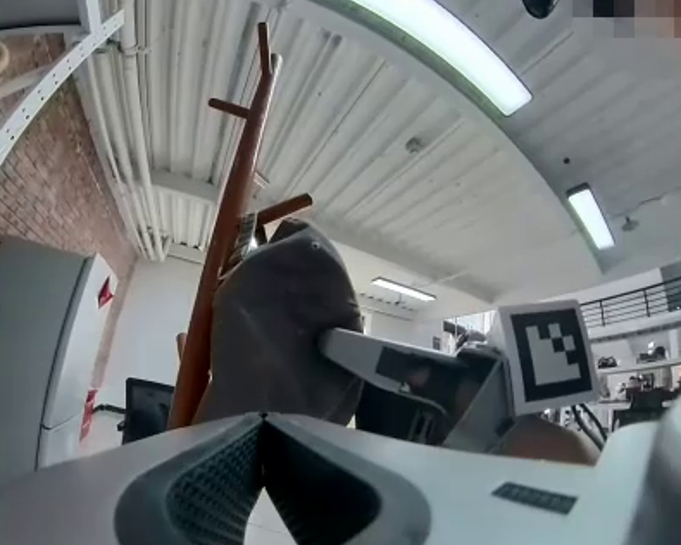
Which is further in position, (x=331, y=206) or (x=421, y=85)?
(x=331, y=206)

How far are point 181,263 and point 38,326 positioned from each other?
3.38 metres

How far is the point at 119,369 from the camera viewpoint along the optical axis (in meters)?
2.70

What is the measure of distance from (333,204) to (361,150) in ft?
2.54

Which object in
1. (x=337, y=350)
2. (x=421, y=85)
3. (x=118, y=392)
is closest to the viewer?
(x=337, y=350)

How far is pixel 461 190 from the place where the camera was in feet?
8.20

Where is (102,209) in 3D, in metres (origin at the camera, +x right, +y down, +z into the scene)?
(-2.197, -0.667, 1.772)

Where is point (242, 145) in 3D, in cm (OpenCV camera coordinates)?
(-12.2, -17.3, 31.3)

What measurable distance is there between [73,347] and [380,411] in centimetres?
131.1

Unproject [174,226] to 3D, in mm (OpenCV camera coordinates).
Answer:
(-2330, -709, 3208)

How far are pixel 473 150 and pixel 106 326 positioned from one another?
446.4 centimetres

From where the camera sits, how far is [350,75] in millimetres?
1530

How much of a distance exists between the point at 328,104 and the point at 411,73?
2.178 feet

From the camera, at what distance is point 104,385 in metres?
2.49

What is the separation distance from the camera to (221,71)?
4.620 ft

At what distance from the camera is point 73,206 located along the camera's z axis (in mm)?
1257

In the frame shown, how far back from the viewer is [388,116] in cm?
182.5

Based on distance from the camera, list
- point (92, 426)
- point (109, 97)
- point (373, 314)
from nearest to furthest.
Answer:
point (109, 97)
point (92, 426)
point (373, 314)

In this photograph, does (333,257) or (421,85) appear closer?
(333,257)

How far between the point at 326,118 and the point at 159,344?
3682mm

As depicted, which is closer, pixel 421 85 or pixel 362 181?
pixel 421 85

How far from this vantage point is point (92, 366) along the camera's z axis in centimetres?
96.9

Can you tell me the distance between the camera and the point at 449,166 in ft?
7.35
